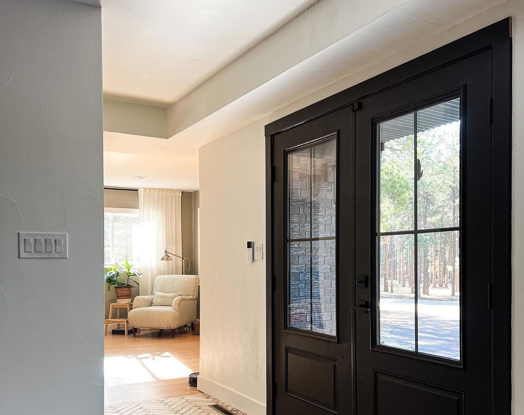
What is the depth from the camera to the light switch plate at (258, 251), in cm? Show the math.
Edges: (258, 242), (258, 260)
Real span across the line of sight ≈ 12.6 cm
Span in the image = 260 − 242 = 18 px
Focal length ≈ 500 px
Distance from the camera = focal length × real span ÷ span in the image = 500 × 12.6 ÷ 18 = 350.0 cm
